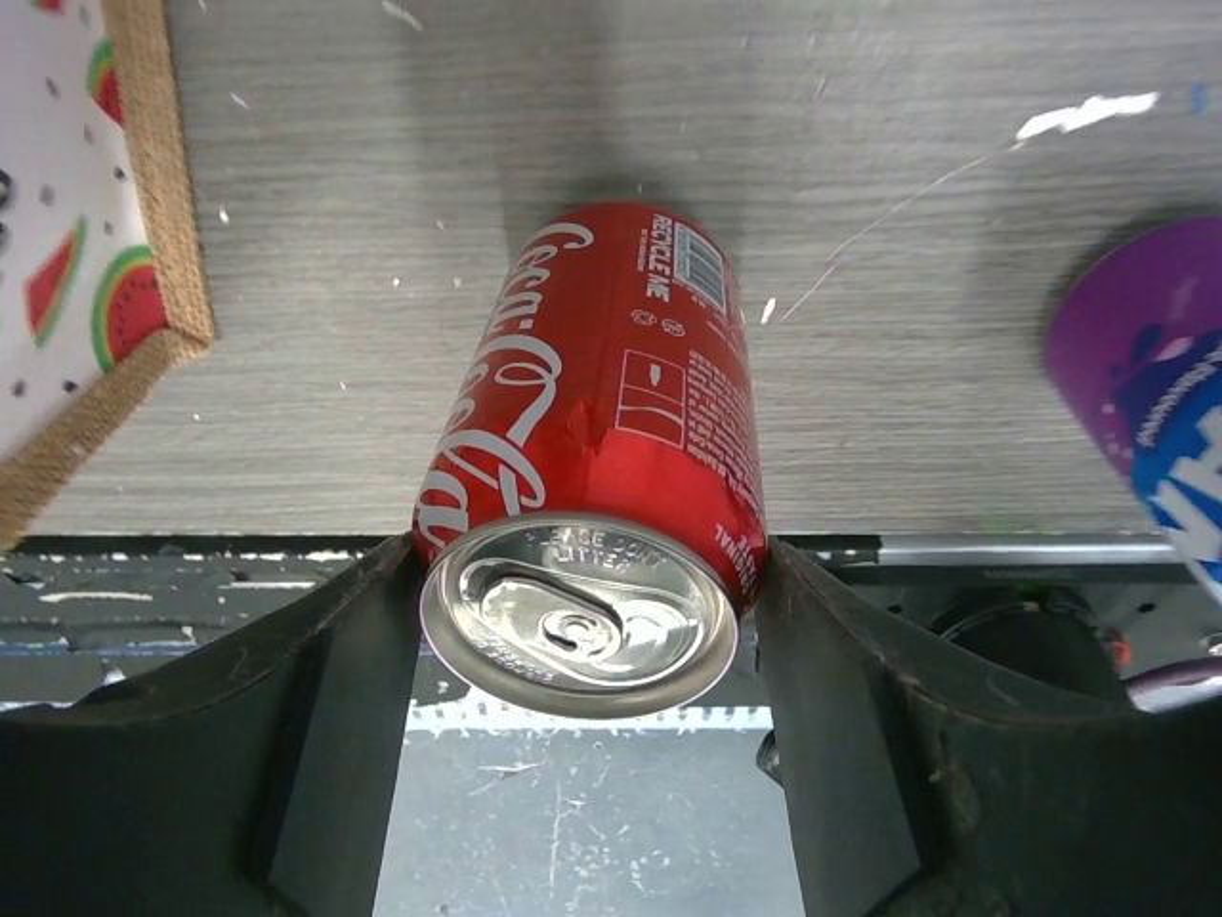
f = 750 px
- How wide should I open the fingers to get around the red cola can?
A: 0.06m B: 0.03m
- A
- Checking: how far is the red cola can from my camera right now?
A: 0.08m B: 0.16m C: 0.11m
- C
